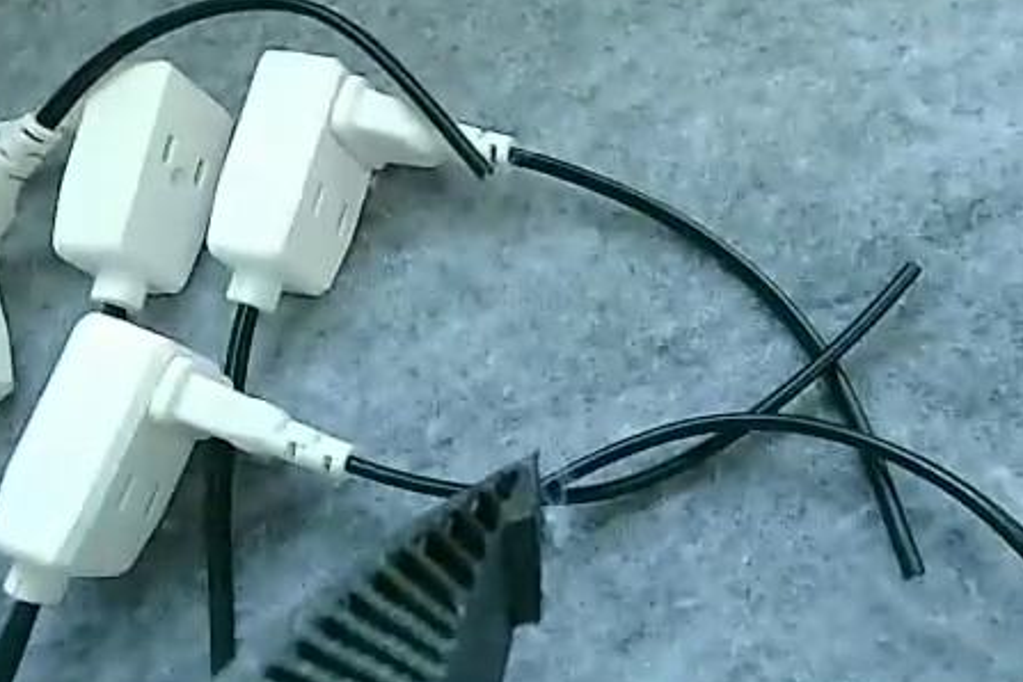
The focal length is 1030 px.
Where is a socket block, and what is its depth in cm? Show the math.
Pixel: (136, 177)
Edge pixels: (110, 300), (169, 63)
Size in pixels = √((169 - 110)² + (300 - 63)²) = 244 px
Actual size ≈ 5.2 cm
Distance from the camera = focal length · actual size / size in pixels = 1030 · 5.2 / 244 = 22.0 cm
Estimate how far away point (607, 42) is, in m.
0.221
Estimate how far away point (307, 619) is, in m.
0.098
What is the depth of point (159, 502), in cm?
20.4
